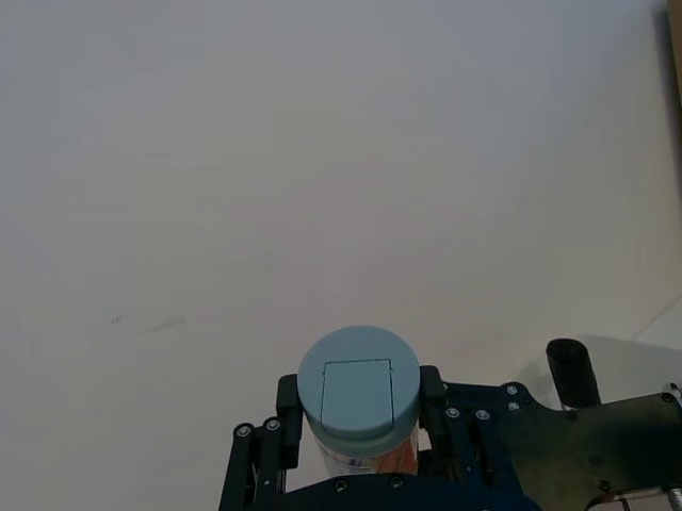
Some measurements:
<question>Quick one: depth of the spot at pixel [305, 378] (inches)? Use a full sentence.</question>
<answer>Looking through the camera, the spot at pixel [305, 378] is about 7.0 in away.</answer>
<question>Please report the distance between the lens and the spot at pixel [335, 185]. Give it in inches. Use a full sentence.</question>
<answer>From the lens, the spot at pixel [335, 185] is about 17.6 in away.</answer>
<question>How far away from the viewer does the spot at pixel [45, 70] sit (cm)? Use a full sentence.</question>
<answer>In camera coordinates, the spot at pixel [45, 70] has a depth of 33.3 cm.</answer>
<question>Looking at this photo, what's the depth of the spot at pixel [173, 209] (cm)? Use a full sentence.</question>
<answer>Seen from the camera, the spot at pixel [173, 209] lies at a depth of 37.7 cm.</answer>
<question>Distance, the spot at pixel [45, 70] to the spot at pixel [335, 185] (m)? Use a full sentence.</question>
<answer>As the crow flies, the spot at pixel [45, 70] to the spot at pixel [335, 185] is 0.268 m.</answer>
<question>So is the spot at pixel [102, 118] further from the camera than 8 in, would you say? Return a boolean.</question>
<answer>True</answer>
